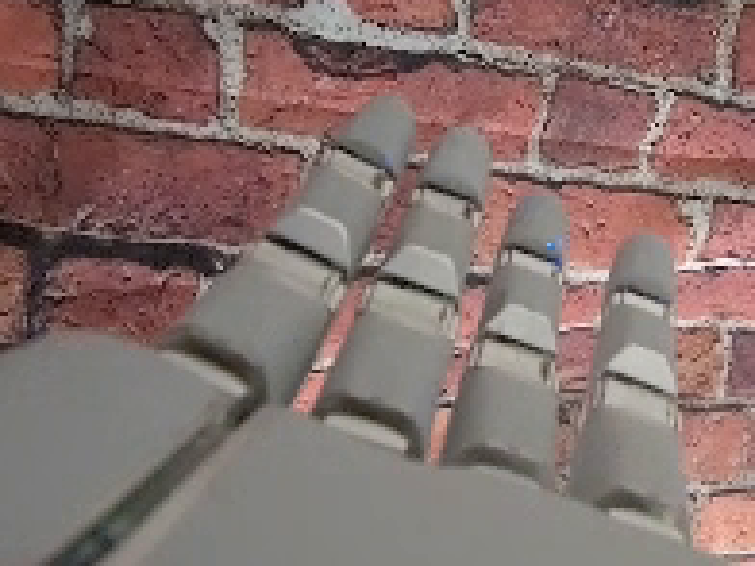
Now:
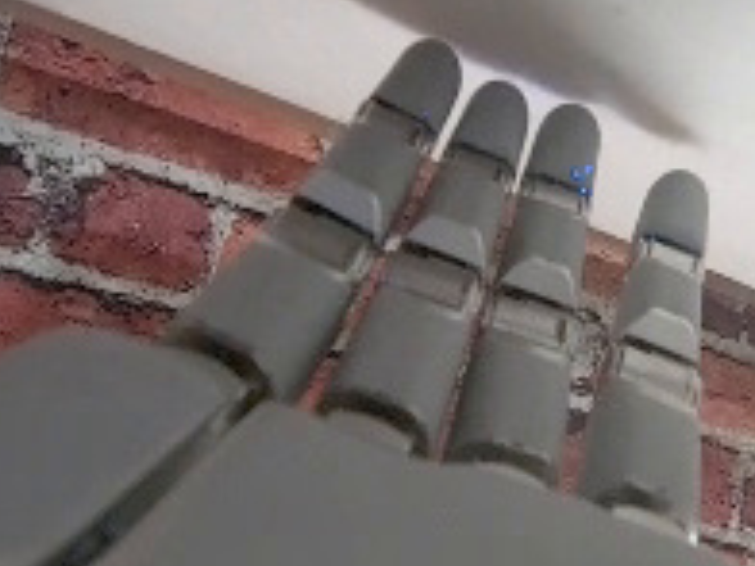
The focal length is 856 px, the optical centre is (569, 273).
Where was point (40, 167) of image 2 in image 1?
out of view
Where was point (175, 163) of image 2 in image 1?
out of view
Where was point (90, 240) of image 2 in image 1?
out of view
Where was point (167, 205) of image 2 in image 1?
out of view
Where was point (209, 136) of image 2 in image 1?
out of view
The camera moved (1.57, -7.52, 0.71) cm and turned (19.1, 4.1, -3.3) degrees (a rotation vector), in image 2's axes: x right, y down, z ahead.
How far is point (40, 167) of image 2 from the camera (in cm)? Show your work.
In image 1: out of view, so can't triangulate
Estimated depth ≈ 50.9 cm
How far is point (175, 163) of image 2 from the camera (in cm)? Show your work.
In image 1: out of view, so can't triangulate
Estimated depth ≈ 53.9 cm
